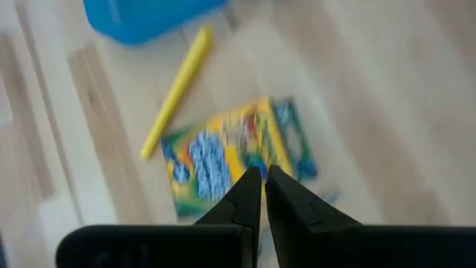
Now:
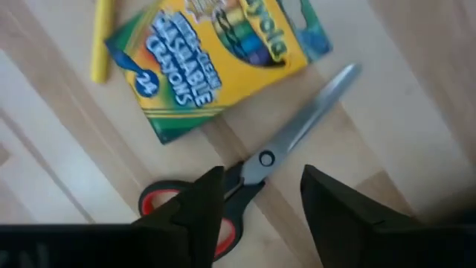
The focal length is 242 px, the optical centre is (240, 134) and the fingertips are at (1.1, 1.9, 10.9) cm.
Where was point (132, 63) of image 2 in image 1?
[174, 158]
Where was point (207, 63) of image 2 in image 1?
[227, 175]
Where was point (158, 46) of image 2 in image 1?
[196, 154]
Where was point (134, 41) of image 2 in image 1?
[181, 144]
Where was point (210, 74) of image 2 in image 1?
[227, 182]
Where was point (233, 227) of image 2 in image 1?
out of view
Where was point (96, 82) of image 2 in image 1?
[141, 158]
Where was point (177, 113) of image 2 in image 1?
[195, 202]
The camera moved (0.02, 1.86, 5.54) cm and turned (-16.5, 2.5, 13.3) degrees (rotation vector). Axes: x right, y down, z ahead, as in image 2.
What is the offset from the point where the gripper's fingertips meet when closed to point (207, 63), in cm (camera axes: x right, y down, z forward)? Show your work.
In image 1: (227, 175)
Lens distortion: small
With the camera's turn undone = (227, 175) rotated by (16.5, -2.5, -13.3) degrees = (218, 109)
Parallax in y = 109 − 63 = 46 px
Pixels from centre = 109 − 134 = -25 px
Depth = (focal length × move down − pixels from centre × move ahead) ÷ parallax = (242 × 1.86 − (-25) × 5.54) ÷ 46 = (450.12 − (-138.5)) ÷ 46 = 588.62 ÷ 46 = 12.8 cm
Right of the camera = (x − centre x) × depth ÷ focal length = (207 − 240) × 12.8 ÷ 242 = -1.7 cm
Down from the camera = (y − centre y) × depth ÷ focal length = (63 − 134) × 12.8 ÷ 242 = -3.8 cm
From the fingertips = (right, down, depth) − fingertips = (-1.7, -3.8, 12.8) − (1.1, 1.9, 10.9) = (-2.8, -5.7, 1.9) cm
If I closed now, would that point be between the fingertips? no
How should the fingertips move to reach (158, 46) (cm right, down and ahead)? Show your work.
In image 1: (196, 154)
Lens distortion: small
With the camera's turn undone = (196, 154) rotated by (16.5, -2.5, -13.3) degrees = (182, 95)
Parallax in y = 95 − 46 = 49 px
Pixels from centre = 95 − 134 = -39 px
Depth = (focal length × move down − pixels from centre × move ahead) ÷ parallax = (242 × 1.86 − (-39) × 5.54) ÷ 49 = (450.12 − (-216.06)) ÷ 49 = 666.18 ÷ 49 = 13.6 cm
Right of the camera = (x − centre x) × depth ÷ focal length = (158 − 240) × 13.6 ÷ 242 = -4.6 cm
Down from the camera = (y − centre y) × depth ÷ focal length = (46 − 134) × 13.6 ÷ 242 = -4.9 cm
From the fingertips = (right, down, depth) − fingertips = (-4.6, -4.9, 13.6) − (1.1, 1.9, 10.9) = (-5.7, -6.8, 2.7) cm
If I closed now, would that point be between the fingertips? no
